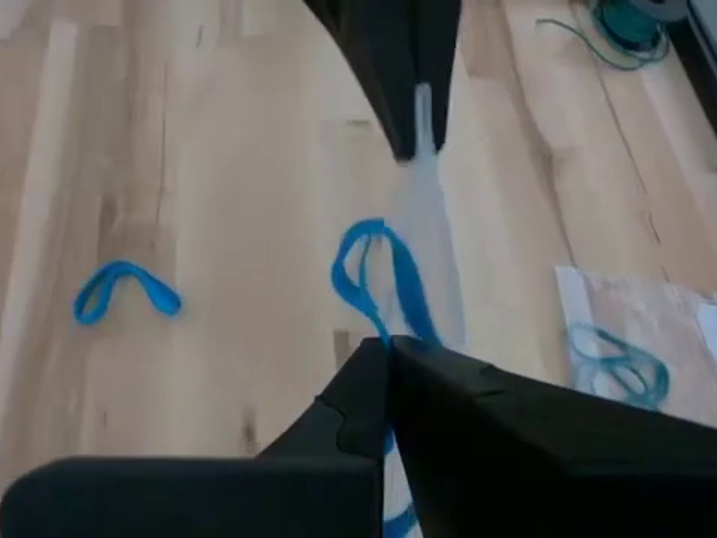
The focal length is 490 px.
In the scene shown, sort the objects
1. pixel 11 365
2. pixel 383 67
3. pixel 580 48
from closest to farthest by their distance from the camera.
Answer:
pixel 383 67 < pixel 11 365 < pixel 580 48

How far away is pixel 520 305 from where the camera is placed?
0.321 metres

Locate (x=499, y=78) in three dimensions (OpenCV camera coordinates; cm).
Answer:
(11.5, -15.6, 40.1)

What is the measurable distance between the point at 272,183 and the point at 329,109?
7.6cm

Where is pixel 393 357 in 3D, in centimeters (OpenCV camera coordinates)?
(0.7, 1.7, 9.4)

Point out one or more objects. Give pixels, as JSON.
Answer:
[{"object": "blue rubber band", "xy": [372, 284]}]

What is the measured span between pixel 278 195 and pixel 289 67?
110mm

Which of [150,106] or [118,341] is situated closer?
[118,341]

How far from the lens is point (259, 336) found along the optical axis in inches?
10.79

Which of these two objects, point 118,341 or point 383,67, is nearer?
point 383,67

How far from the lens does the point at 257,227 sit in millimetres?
300

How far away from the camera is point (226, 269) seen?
285 millimetres

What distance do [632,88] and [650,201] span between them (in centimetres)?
11.8

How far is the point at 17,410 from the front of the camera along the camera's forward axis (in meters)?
0.231

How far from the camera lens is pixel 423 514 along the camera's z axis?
2.70 inches

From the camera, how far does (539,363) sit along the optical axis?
1.009 feet

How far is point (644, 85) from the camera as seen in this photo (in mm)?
440

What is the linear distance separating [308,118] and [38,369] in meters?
0.228
